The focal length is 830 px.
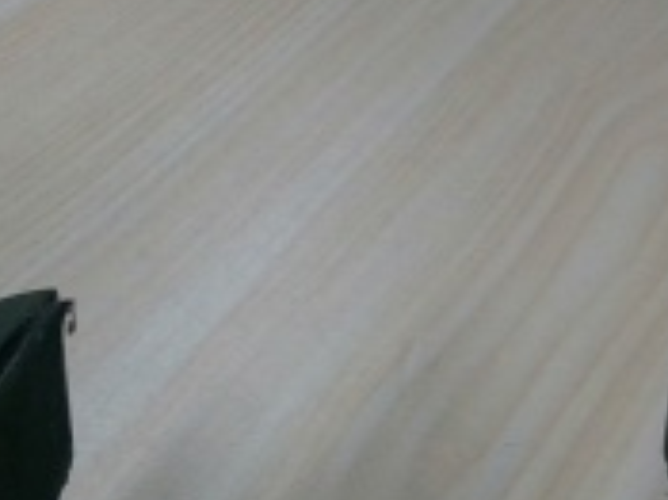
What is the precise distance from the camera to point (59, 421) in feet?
0.281

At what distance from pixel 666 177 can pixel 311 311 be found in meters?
0.089

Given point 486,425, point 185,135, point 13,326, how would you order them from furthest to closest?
1. point 185,135
2. point 486,425
3. point 13,326

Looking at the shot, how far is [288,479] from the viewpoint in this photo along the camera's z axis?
0.423ft

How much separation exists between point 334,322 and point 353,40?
0.076 metres

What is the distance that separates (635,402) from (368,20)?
0.342 ft

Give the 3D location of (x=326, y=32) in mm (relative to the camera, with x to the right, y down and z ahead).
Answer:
(-2, -50, 191)

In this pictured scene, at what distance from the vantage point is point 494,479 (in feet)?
0.444

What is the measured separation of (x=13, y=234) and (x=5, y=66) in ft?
0.140

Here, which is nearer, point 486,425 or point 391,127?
point 486,425

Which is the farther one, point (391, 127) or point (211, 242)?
point (391, 127)

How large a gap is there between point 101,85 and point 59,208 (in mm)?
32

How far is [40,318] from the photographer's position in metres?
0.086

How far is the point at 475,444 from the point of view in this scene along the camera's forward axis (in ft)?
0.454

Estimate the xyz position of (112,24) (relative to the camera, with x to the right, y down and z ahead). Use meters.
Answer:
(-0.048, -0.049, 0.181)

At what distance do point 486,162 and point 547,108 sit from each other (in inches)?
0.98

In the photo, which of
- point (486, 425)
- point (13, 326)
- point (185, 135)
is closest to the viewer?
point (13, 326)

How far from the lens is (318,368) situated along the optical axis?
0.464ft

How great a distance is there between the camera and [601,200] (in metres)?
0.176

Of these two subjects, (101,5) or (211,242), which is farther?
(101,5)

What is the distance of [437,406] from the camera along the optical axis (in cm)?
14.1

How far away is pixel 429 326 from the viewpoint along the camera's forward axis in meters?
0.150

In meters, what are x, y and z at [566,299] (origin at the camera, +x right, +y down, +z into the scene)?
(0.044, 0.010, 0.159)
